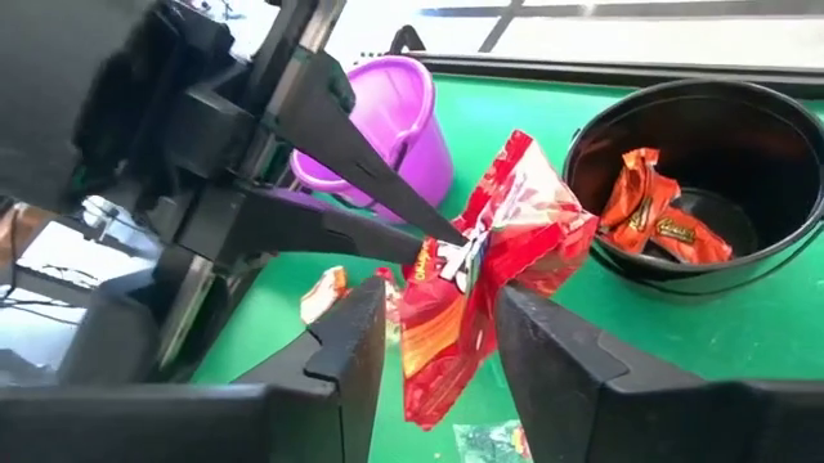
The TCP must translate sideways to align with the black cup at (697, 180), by 23.1 cm to the right.
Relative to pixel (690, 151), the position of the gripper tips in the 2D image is lower.
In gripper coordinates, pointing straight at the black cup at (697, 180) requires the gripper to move down.
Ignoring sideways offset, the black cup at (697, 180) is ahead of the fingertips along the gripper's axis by 24.6 cm.
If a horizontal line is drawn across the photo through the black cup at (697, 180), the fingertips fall below it.
